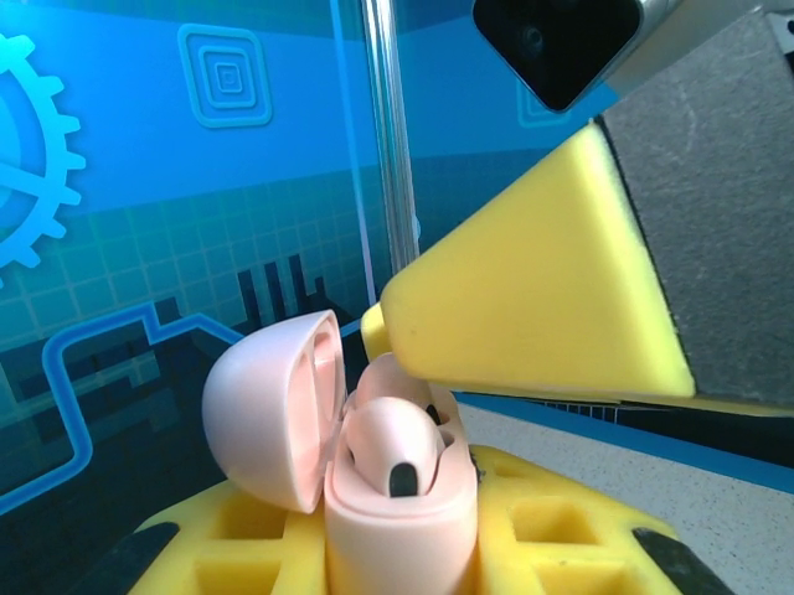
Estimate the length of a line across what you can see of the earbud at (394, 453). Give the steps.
Real size: about 1.2 cm
Edge pixels: (394, 398), (394, 496)
Apparent size = 496 - 398 = 98 px
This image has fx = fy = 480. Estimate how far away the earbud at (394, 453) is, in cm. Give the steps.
Depth = focal length * real size / apparent size = 480 * 1.2 / 98 = 5.9 cm
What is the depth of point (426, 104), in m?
0.769
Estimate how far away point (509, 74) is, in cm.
67.4
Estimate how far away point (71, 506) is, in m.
0.504
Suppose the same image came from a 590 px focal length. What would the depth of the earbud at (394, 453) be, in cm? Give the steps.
Depth = focal length * real size / apparent size = 590 * 1.2 / 98 = 7.2 cm
